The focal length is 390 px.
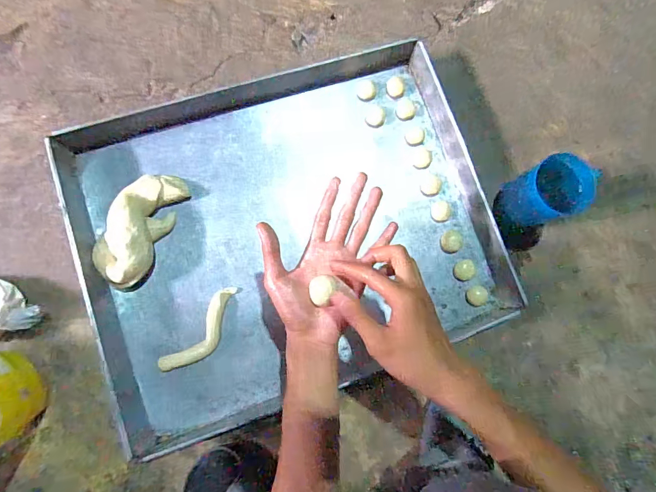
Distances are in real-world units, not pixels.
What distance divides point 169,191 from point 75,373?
258 mm

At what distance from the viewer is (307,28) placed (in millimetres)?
575

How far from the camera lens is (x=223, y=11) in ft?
1.848

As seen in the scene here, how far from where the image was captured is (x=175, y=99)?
53.6 centimetres

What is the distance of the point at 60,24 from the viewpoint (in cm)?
53.7

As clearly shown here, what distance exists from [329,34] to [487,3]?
0.852ft

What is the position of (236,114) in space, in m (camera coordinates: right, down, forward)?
(-0.127, -0.183, 0.546)

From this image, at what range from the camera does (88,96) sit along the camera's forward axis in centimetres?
53.0

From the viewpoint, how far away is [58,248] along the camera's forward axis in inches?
20.51

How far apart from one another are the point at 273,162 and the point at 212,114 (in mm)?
103

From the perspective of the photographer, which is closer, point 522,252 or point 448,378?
point 448,378

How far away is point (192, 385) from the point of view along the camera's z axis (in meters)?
0.513

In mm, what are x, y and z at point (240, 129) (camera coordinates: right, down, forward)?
(-121, -163, 547)

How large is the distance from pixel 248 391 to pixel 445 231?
0.352 meters

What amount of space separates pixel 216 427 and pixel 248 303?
0.159 metres

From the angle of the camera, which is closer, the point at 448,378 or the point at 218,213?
the point at 448,378

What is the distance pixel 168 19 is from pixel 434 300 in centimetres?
54.7

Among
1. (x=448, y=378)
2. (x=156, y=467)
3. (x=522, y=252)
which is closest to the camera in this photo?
(x=448, y=378)

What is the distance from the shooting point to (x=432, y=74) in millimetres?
531

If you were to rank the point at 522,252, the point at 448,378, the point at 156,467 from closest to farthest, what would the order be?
1. the point at 448,378
2. the point at 156,467
3. the point at 522,252

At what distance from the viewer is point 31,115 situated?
0.519 m

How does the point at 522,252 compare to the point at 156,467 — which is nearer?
the point at 156,467

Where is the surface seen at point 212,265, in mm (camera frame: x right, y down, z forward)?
(-157, 27, 538)
